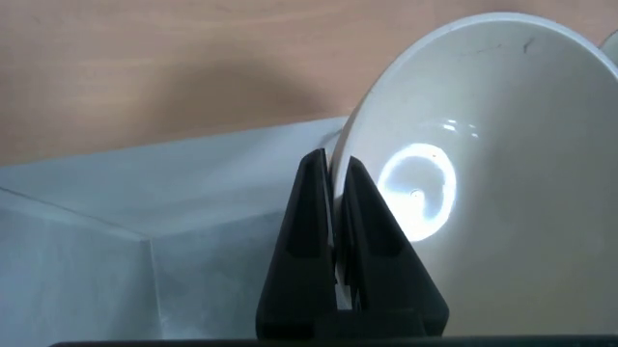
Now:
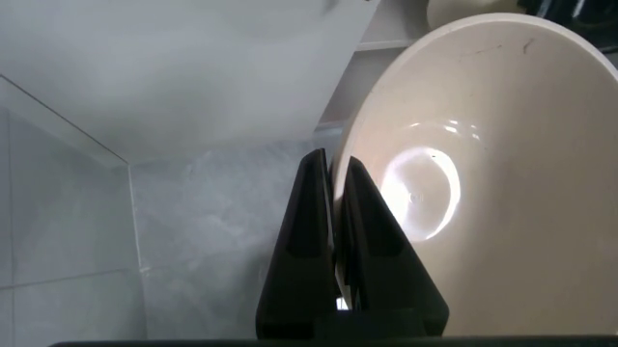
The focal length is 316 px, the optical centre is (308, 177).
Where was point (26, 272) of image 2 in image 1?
out of view
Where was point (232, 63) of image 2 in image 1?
[222, 190]
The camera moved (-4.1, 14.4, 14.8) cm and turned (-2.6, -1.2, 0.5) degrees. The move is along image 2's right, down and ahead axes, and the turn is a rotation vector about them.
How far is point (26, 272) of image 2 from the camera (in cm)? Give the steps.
Same point in image 1: out of view, so can't triangulate
Depth ≈ 35.7 cm
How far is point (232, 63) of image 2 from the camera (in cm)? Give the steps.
Same point in image 1: (222, 190)
Lens distortion: small
Without the rotation = (222, 190) rotated by (2.6, 1.2, -0.5) degrees = (229, 176)
Shift in y = 176 - 63 = 113 px
Pixels from centre = 176 - 177 = -1 px
Depth = (focal length × move down - pixels from centre × move ahead) / shift = (316 × 14.4 - (-1) × 14.8) / 113 = (4550.4 - (-14.8)) / 113 = 4565.2 / 113 = 40.4 cm
